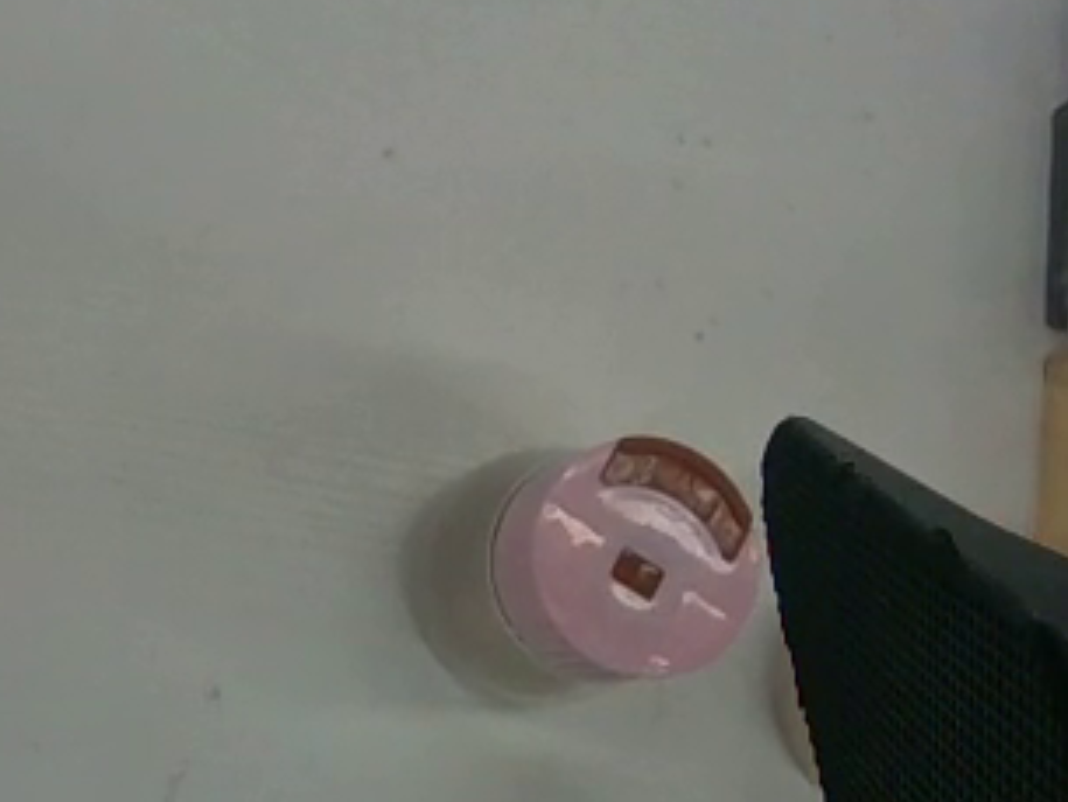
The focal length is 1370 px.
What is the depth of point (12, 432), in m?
0.354
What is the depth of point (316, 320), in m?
0.374
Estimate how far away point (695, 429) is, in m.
0.381
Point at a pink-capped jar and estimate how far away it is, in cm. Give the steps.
Pixel: (604, 562)
Edges: (565, 455), (603, 679)
Size in the image = √((603 − 565)² + (679 − 455)²) = 227 px
Actual size ≈ 4.3 cm
Distance = focal length × actual size ÷ size in the image = 1370 × 4.3 ÷ 227 = 26.0 cm
